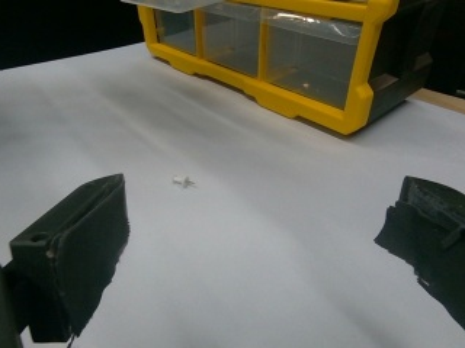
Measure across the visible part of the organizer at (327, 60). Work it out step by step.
True size ~ 33.5 cm
Edges: (175, 67), (429, 67)
Size in pixels = 429 - 175 = 254 px
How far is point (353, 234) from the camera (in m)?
0.217
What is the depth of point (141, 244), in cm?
21.7
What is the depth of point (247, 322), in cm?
17.0
